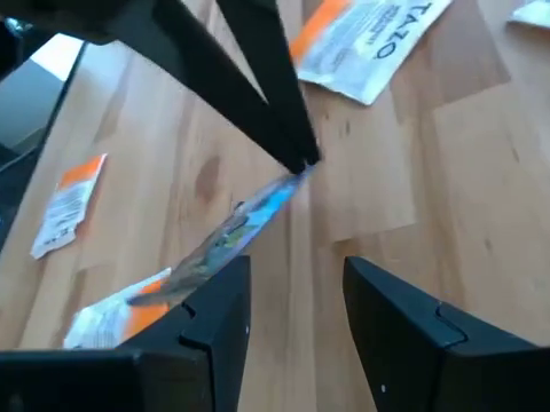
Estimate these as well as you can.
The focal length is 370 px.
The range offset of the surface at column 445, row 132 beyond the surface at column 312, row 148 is two inches.
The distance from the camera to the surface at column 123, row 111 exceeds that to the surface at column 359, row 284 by nine inches.
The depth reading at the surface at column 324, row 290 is six inches.
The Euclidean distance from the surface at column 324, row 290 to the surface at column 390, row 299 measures three inches.
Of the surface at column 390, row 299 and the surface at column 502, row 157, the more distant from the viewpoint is the surface at column 502, row 157.
